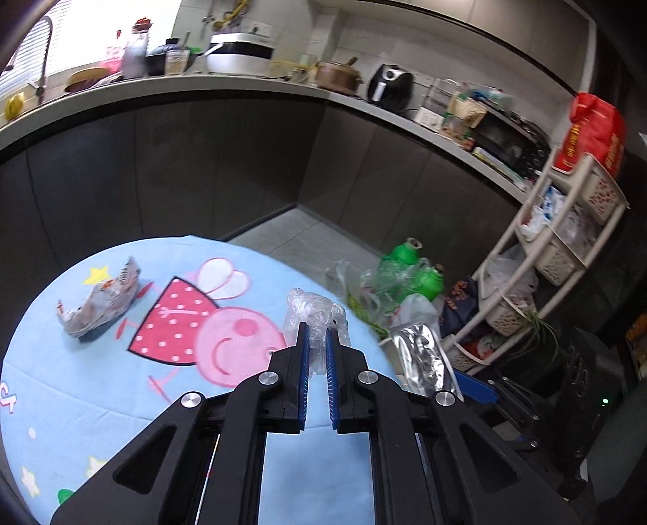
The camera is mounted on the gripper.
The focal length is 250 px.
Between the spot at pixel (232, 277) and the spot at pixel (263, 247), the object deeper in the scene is the spot at pixel (263, 247).
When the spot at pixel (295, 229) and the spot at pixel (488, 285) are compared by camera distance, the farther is the spot at pixel (295, 229).
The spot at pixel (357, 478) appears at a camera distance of 7 inches.
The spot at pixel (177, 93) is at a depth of 20 inches.
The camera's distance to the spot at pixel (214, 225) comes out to 41 inches.
